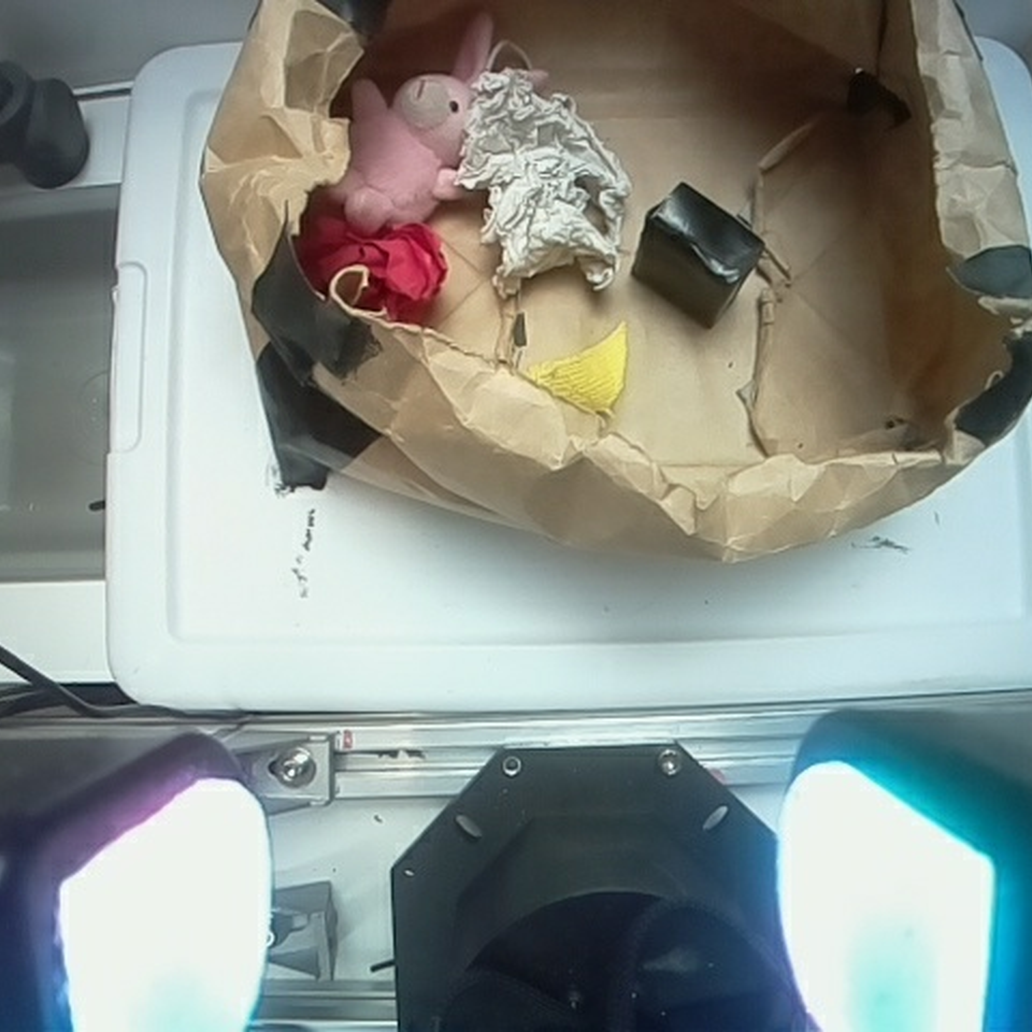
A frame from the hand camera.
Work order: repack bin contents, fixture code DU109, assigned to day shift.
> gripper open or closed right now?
open
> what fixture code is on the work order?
The fixture code is DU109.
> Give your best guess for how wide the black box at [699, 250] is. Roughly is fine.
4 centimetres.
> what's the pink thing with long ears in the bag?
a stuffed bunny toy
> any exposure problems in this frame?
yes, blown-out glare on both fingers
